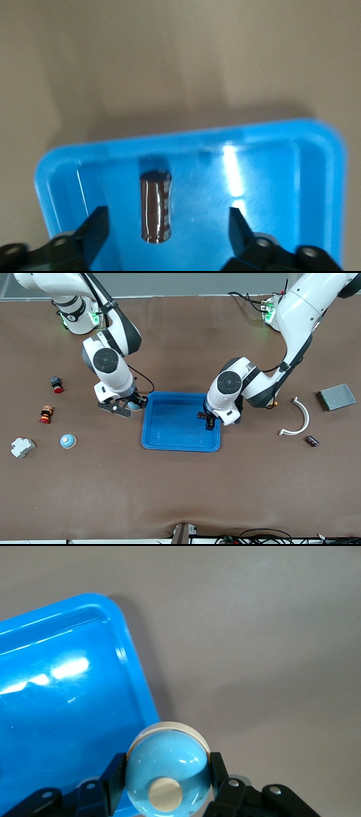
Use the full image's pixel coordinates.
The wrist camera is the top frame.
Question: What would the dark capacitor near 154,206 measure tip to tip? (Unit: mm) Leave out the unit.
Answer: 68

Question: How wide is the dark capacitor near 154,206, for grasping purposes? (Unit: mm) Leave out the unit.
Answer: 26

